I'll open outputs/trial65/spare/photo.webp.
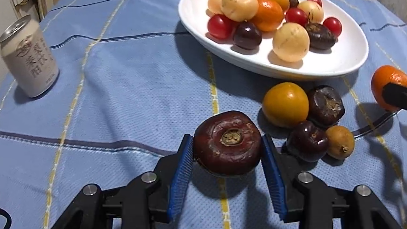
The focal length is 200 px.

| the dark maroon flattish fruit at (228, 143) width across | 3.9 centimetres |
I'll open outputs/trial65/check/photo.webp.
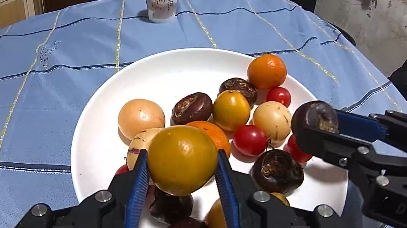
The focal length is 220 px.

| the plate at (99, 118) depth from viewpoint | 19.4 centimetres |
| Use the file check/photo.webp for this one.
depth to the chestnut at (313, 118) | 13.1 centimetres |
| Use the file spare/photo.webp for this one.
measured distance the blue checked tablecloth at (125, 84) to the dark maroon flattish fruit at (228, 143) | 13.1 centimetres |
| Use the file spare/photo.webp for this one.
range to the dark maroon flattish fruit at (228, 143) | 11.0 centimetres |
